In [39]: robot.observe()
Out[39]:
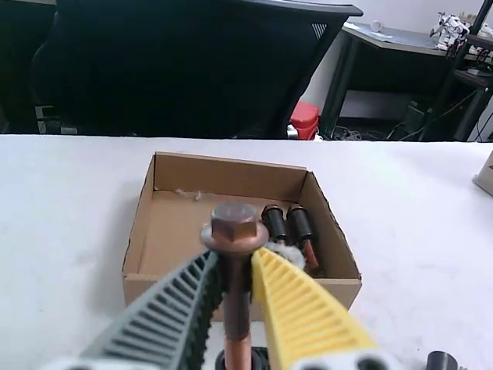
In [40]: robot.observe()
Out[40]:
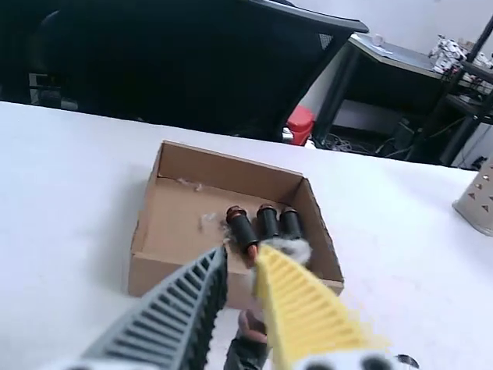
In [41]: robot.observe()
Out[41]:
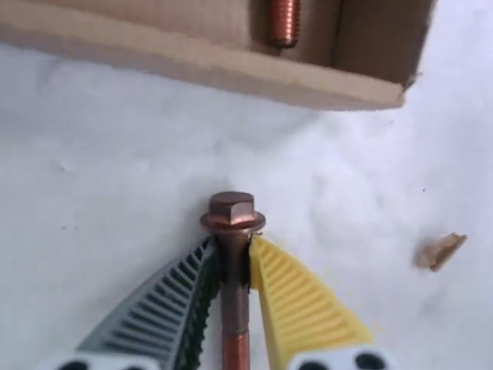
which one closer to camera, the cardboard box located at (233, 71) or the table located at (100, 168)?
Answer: The cardboard box.
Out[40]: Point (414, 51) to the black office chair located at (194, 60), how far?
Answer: 179 centimetres.
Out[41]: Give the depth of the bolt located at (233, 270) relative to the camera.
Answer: 12 centimetres.
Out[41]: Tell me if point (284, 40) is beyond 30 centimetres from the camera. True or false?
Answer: False.
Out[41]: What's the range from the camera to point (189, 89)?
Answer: 14 centimetres.
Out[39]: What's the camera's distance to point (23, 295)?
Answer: 25 centimetres.
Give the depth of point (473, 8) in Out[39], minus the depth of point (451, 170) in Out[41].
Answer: 173 centimetres.
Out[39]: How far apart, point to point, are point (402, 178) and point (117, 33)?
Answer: 46 centimetres.
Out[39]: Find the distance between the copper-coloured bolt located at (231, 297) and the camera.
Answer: 12 centimetres.
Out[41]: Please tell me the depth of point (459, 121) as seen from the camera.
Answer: 17 centimetres.
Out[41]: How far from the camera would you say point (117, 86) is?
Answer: 14 centimetres.
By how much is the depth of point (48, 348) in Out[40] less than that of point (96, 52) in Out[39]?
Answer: 35 centimetres.
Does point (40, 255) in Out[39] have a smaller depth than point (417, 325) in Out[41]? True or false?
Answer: False.
